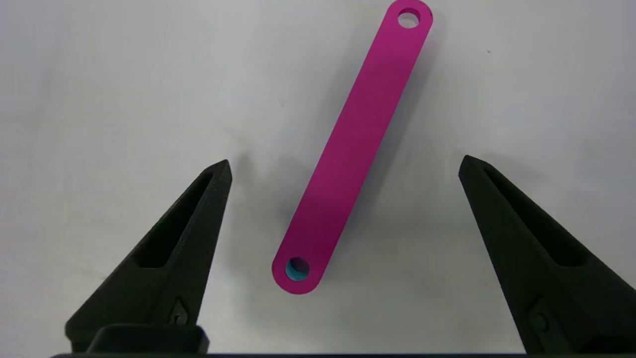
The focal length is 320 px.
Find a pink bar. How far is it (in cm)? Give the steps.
Position in the image: (330, 197)
Endpoints: (330, 135), (375, 155)
Span in pixels = sqrt((375 - 330)^2 + (155 - 135)^2) = 49 px
Physical span: about 2.0 cm
Distance from the camera = focal length * physical span / span in pixels = 320 * 2.0 / 49 = 13.1 cm
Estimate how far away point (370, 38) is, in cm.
15.1
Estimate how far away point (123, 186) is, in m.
0.148
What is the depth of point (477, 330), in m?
0.130
